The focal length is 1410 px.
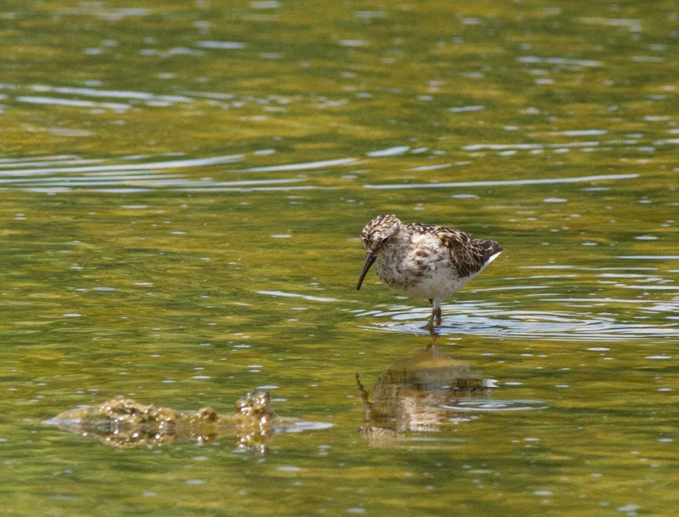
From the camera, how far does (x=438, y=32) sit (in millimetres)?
37156

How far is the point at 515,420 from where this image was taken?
11.3 metres

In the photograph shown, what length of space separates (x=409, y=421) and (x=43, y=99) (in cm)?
1946

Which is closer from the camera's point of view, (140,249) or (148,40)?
(140,249)

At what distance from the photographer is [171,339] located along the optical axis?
14.0 meters

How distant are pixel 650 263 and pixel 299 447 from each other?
300 inches

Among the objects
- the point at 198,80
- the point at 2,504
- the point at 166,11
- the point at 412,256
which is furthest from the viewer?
the point at 166,11

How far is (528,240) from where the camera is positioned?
18375 millimetres

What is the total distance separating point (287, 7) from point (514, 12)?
6499mm

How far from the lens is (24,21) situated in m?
38.2

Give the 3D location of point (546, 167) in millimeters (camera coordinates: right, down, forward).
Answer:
(3389, -1498, 23078)

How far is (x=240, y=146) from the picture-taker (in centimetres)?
2512

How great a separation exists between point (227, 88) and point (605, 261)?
15.1 m

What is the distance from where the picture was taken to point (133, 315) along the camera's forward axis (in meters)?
14.9

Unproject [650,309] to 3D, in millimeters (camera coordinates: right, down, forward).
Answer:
(3281, 540, 14859)

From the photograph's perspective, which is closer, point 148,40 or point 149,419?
point 149,419

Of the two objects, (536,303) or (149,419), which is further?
(536,303)

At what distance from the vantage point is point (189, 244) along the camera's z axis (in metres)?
18.1

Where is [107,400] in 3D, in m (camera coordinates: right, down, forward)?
(-1.87, 1.15, 11.36)

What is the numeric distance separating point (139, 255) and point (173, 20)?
22.0 metres

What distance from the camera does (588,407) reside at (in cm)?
1167

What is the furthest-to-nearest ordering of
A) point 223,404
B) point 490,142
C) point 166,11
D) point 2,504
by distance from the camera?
point 166,11, point 490,142, point 223,404, point 2,504

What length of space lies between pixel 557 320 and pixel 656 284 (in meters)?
1.85
